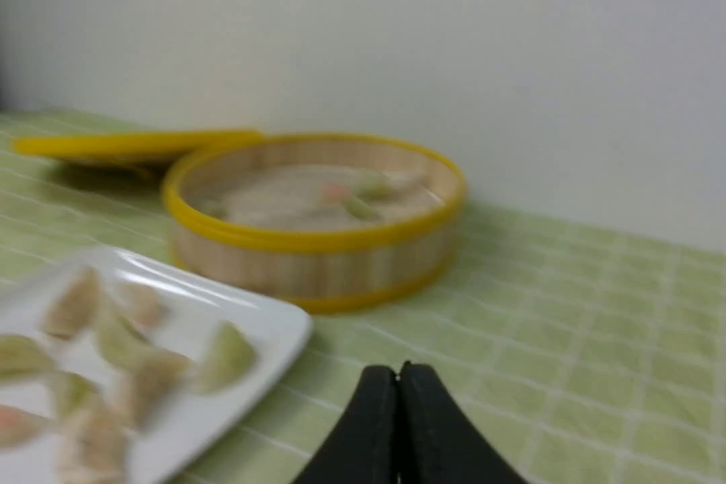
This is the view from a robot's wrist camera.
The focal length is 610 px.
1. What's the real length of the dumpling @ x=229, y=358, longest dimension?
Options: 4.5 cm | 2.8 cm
4.5 cm
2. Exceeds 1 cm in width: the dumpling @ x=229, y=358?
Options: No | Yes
Yes
